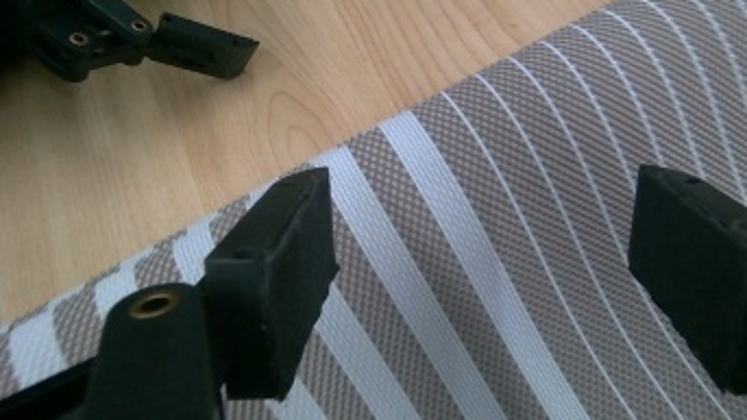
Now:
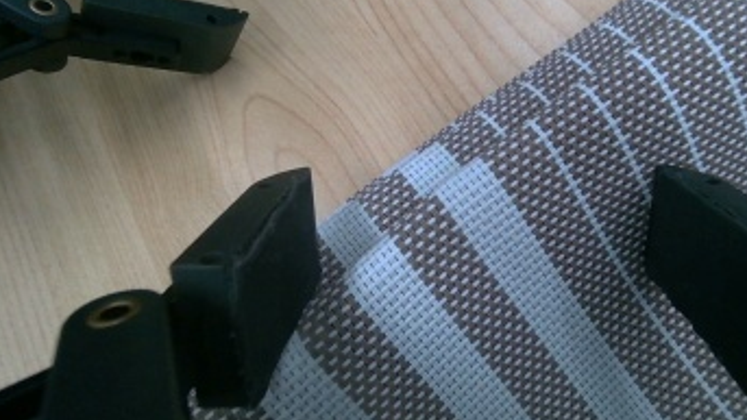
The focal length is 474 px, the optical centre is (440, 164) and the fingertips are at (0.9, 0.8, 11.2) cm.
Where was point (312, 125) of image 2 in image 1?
[314, 113]
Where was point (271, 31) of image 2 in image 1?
[294, 52]
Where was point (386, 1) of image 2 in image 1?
[375, 39]
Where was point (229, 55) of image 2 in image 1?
[243, 68]
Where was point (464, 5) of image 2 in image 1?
[426, 47]
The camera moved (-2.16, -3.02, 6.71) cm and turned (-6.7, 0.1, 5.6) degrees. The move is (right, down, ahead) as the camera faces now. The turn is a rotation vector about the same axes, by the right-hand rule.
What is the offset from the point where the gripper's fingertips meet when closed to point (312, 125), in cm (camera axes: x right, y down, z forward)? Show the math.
Match in image 1: (314, 113)
Lens distortion: small
Without the rotation = (314, 113) rotated by (6.7, -0.1, -5.6) degrees = (304, 69)
Shift in y = 69 − 125 = -56 px
Pixels from centre = 69 − 164 = -95 px
Depth = (focal length × move down − pixels from centre × move ahead) / shift = (474 × (-3.02) − (-95) × 6.71) / (-56) = (-1431.48 − (-637.45)) / (-56) = -794.03 / (-56) = 14.2 cm
Right of the camera = (x − centre x) × depth / focal length = (312 − 440) × 14.2 / 474 = -3.8 cm
Down from the camera = (y − centre y) × depth / focal length = (125 − 164) × 14.2 / 474 = -1.2 cm
From the fingertips = (right, down, depth) − fingertips = (-3.8, -1.2, 14.2) − (0.9, 0.8, 11.2) = (-4.7, -2.0, 3.0) cm
Would the fingertips close on that exact spot? no
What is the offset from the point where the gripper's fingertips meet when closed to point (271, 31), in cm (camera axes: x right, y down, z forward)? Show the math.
Match in image 1: (294, 52)
Lens distortion: small
Without the rotation = (294, 52) rotated by (6.7, -0.1, -5.6) degrees = (275, 7)
Shift in y = 7 − 31 = -24 px
Pixels from centre = 7 − 164 = -157 px
Depth = (focal length × move down − pixels from centre × move ahead) / shift = (474 × (-3.02) − (-157) × 6.71) / (-24) = (-1431.48 − (-1053.47)) / (-24) = -378.01 / (-24) = 15.8 cm
Right of the camera = (x − centre x) × depth / focal length = (271 − 440) × 15.8 / 474 = -5.6 cm
Down from the camera = (y − centre y) × depth / focal length = (31 − 164) × 15.8 / 474 = -4.4 cm
From the fingertips = (right, down, depth) − fingertips = (-5.6, -4.4, 15.8) − (0.9, 0.8, 11.2) = (-6.5, -5.2, 4.6) cm
Would the fingertips close on that exact spot? no
